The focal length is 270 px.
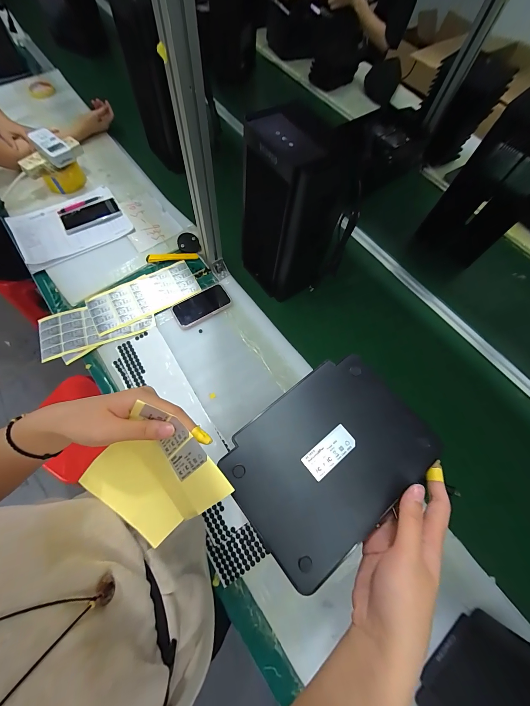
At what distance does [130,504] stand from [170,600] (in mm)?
133

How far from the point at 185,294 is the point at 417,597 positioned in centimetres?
70.1

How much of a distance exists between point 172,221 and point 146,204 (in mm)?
108

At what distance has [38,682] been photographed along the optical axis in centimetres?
15.7

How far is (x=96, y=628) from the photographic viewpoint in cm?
21.1

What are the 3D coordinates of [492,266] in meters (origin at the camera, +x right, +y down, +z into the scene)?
(0.709, -0.272, 0.837)

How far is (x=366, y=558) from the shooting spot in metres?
0.252

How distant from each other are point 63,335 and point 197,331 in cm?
32.1

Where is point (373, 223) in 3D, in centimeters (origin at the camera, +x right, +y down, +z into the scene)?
(48.3, -57.6, 119.0)

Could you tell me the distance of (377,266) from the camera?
2.645ft

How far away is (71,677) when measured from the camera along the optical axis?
0.560 ft

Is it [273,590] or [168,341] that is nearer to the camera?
[273,590]

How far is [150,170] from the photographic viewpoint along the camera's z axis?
98.8 cm

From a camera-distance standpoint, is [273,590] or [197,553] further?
[273,590]

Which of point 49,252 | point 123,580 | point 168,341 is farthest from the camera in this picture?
point 49,252

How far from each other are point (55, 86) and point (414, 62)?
1.547 m

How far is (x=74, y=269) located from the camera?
0.738 m

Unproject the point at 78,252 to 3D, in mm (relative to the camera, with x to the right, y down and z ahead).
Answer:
(-524, -283, 751)

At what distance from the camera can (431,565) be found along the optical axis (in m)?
0.211

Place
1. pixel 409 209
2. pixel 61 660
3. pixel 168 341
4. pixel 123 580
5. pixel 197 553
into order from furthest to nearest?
1. pixel 409 209
2. pixel 168 341
3. pixel 197 553
4. pixel 123 580
5. pixel 61 660

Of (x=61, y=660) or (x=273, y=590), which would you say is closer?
(x=61, y=660)

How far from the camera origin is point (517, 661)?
1.257ft

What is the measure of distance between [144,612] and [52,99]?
1670 mm
